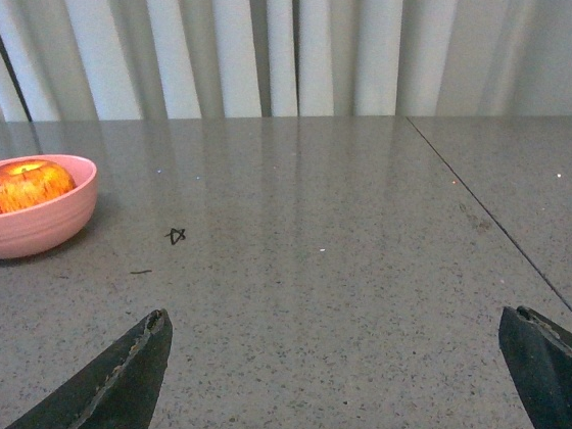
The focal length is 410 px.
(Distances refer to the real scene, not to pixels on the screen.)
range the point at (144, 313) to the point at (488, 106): 71 cm
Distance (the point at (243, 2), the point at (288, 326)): 55 cm
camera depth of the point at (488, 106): 74 cm
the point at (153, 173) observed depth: 51 cm
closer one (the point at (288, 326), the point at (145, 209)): the point at (288, 326)
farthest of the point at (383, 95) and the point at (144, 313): the point at (383, 95)
